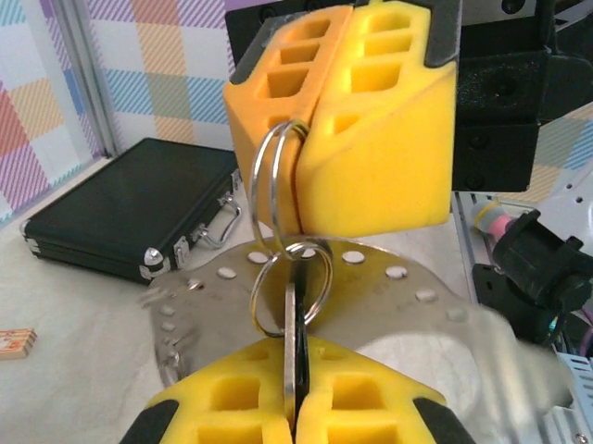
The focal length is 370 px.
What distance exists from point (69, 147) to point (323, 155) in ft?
2.698

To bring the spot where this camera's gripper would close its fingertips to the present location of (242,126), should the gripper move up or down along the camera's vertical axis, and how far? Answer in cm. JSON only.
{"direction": "up", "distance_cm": 5.5}

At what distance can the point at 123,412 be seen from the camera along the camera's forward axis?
352 mm

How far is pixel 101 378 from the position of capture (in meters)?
0.378

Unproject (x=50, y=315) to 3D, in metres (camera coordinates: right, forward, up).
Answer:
(-0.293, 0.438, -0.113)

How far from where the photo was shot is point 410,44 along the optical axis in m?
0.078

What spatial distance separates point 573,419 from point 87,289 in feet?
1.875

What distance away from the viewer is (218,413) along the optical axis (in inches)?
2.37

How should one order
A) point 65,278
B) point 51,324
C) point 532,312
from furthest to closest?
1. point 65,278
2. point 51,324
3. point 532,312

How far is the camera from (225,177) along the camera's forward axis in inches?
23.83

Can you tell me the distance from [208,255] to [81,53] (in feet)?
1.619

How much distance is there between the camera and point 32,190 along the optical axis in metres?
0.660

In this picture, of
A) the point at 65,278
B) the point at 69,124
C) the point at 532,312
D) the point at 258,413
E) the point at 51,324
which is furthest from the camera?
the point at 69,124

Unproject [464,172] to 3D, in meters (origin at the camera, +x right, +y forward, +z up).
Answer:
(0.060, 0.126, 0.018)

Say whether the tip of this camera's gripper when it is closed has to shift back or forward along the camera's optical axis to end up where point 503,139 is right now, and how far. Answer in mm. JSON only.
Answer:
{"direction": "forward", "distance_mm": 24}

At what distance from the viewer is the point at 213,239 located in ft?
1.774

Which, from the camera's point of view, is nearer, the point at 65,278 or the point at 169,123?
the point at 65,278

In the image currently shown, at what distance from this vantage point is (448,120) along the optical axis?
6.8 centimetres

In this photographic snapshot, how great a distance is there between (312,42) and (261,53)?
14 mm

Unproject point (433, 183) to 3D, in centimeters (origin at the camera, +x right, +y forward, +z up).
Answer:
(2.8, 7.2, 0.8)

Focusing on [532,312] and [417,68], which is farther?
[532,312]

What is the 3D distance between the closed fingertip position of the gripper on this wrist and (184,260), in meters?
0.434

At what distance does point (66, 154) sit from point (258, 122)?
0.800m

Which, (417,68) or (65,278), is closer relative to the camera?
(417,68)

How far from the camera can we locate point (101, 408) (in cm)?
35.4

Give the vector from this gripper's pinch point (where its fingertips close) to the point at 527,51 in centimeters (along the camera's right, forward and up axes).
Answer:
(7.0, 1.5, 8.7)
